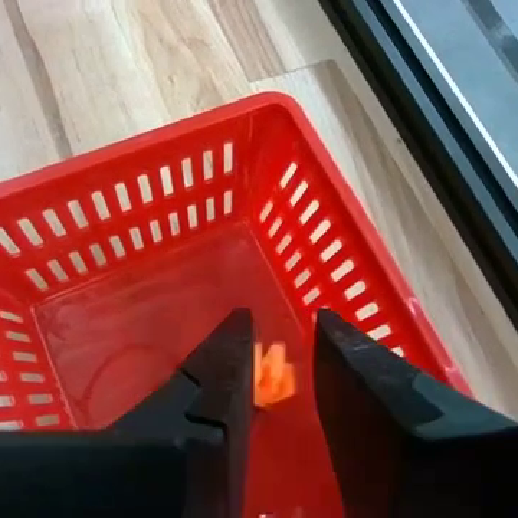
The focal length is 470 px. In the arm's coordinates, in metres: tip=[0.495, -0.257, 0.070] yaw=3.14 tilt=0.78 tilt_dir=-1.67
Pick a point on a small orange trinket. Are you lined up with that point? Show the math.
Small orange trinket: pixel (274, 373)
Spot straight below the gripper: (263, 378)
Error right in the picture ≈ 0.004 m
Error up in the picture ≈ 0.002 m
Picture right, in the arm's axes = (cos(yaw), sin(yaw)) = (cos(3.14), sin(3.14)) = (-1.000, 0.002)
Picture up, in the arm's axes = (-sin(yaw), cos(yaw)) = (-0.002, -1.000)
Move = error right × picture right + error up × picture up = 0.004 × (-1.000, 0.002) + 0.002 × (-0.002, -1.000) = (-0.004, -0.002) m
Goal = tip + move = (0.495, -0.257) + (-0.004, -0.002) = (0.491, -0.259) m
Length of the move = √((-0.004)² + (-0.002)²) = 0.004 m
Lined up (within 0.02 m)? 0.004 < 0.02, so yes
